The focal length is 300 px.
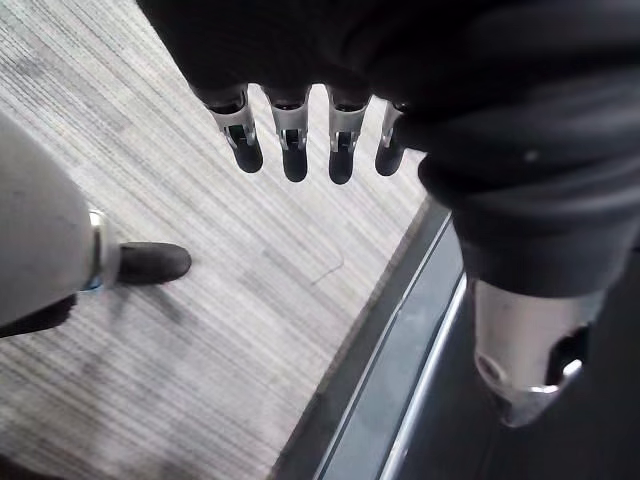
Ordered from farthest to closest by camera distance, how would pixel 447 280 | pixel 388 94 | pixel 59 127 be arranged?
pixel 447 280 → pixel 59 127 → pixel 388 94

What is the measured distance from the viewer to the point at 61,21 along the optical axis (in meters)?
0.487

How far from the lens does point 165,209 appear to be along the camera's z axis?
1.699 feet

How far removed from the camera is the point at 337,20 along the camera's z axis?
59mm

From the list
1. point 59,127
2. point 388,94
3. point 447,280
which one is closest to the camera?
point 388,94

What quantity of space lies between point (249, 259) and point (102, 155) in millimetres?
283

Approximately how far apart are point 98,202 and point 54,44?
0.266 meters

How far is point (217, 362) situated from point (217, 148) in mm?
385

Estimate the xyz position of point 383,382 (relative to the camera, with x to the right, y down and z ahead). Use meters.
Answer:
(0.088, 0.221, 0.502)

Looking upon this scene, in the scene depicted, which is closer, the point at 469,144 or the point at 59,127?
the point at 469,144

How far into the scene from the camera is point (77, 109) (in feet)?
1.572

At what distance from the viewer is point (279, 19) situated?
65 millimetres

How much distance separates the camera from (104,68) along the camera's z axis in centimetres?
50.6

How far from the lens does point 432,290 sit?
59.5 cm

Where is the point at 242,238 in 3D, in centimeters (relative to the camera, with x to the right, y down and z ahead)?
(-16.3, -1.8, 56.9)

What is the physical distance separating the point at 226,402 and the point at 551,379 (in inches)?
21.04

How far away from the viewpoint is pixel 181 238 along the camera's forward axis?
1.712 feet

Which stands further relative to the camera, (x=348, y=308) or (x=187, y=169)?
(x=348, y=308)

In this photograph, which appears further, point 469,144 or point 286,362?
point 286,362

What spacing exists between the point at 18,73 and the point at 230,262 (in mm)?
422

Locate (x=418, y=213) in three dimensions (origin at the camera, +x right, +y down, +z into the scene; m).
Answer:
(0.230, -0.089, 0.790)

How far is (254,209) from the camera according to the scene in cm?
58.8
